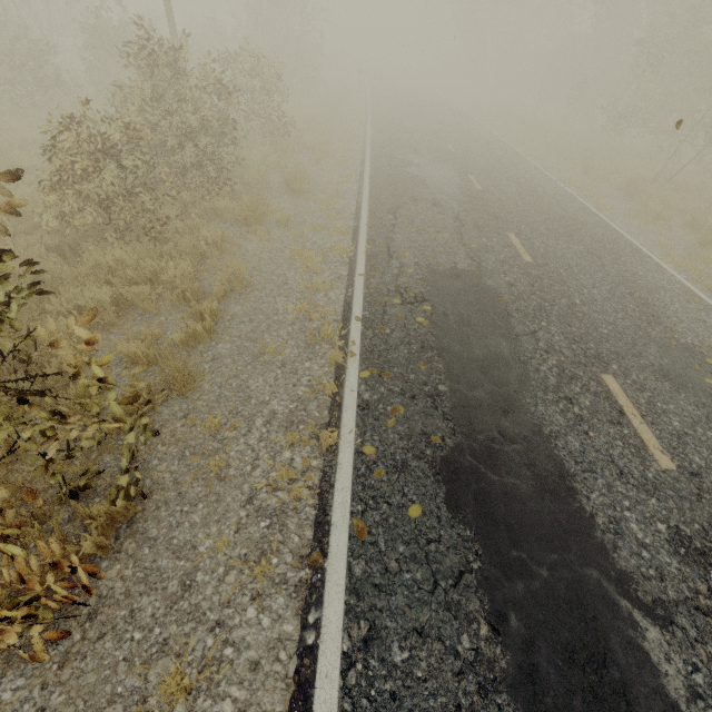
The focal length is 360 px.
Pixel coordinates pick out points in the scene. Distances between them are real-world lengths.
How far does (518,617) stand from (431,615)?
71 centimetres

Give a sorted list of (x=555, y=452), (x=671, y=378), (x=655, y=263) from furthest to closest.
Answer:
(x=655, y=263)
(x=671, y=378)
(x=555, y=452)

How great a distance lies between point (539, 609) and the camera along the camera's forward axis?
2.91m

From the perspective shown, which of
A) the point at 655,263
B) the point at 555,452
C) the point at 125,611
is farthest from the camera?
the point at 655,263

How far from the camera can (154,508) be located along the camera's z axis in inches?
137

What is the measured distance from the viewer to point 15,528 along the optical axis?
180 cm

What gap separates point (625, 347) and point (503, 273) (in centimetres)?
255

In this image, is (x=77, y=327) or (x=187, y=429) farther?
(x=187, y=429)

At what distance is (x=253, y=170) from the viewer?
10.6 meters

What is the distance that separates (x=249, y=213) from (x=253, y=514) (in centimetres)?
689

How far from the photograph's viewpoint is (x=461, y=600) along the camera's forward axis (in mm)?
2934

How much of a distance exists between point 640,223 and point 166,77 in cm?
1386

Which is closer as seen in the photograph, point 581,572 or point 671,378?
point 581,572

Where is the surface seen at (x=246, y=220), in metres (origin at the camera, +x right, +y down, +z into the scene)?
(-2.55, -3.14, 8.27)

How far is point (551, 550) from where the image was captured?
326cm

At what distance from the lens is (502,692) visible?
99.5 inches

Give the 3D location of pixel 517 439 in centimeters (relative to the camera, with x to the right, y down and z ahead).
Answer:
(189, 98, 415)

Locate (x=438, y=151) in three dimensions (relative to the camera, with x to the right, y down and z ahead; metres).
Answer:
(3.47, -8.55, 14.91)

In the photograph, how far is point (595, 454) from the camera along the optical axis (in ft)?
13.4

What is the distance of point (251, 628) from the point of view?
112 inches

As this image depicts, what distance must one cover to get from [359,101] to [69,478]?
30173 mm

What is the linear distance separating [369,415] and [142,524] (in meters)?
2.54
